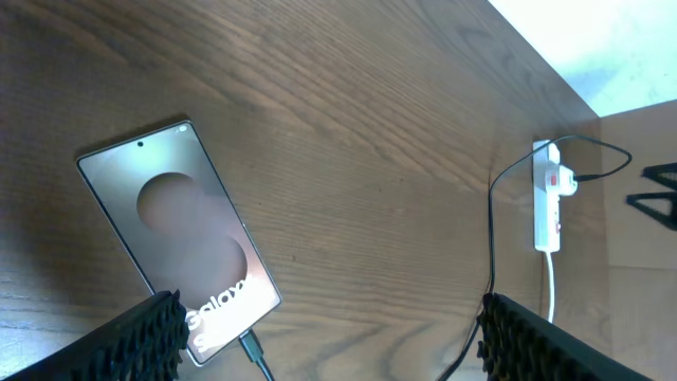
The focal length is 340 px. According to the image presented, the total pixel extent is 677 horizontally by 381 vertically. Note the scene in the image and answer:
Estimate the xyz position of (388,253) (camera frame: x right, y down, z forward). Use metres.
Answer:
(0.052, 0.069, 0.381)

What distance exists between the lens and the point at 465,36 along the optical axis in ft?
1.776

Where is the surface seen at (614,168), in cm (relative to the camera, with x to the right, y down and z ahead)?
(75.5, -6.2, 94.1)

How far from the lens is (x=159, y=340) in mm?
82

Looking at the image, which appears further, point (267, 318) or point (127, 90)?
point (267, 318)

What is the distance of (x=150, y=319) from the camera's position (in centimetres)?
7.9

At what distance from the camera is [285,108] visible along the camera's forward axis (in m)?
0.314

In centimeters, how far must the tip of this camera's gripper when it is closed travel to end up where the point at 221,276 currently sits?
18.6

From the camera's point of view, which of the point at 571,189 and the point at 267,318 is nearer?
the point at 267,318

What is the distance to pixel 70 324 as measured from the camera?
0.666 ft

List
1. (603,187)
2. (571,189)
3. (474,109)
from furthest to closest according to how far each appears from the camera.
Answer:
(603,187)
(571,189)
(474,109)

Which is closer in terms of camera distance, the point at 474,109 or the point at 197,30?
the point at 197,30

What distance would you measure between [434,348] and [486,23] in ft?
1.736

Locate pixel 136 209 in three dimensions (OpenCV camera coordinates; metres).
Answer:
(-0.136, 0.012, 0.227)

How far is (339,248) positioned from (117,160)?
19.9 cm

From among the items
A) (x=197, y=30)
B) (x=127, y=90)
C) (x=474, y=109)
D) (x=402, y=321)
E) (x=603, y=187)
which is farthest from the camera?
(x=603, y=187)

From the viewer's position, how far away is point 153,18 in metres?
0.250

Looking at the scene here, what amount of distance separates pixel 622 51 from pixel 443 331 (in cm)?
72.0

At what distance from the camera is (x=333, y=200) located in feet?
1.112

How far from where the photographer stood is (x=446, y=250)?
450mm

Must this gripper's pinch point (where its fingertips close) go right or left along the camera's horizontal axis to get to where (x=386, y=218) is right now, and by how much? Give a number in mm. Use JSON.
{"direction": "right", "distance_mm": 51}

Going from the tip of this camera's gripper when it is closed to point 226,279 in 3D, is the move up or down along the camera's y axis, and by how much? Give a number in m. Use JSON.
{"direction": "down", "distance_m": 0.033}

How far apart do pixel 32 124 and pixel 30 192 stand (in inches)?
1.59

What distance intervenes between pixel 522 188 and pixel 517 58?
25.7cm

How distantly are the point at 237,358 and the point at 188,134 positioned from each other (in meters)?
0.173

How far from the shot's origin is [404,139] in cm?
41.8

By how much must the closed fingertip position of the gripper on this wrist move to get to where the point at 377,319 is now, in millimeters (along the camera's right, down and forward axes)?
(39, 101, 266)
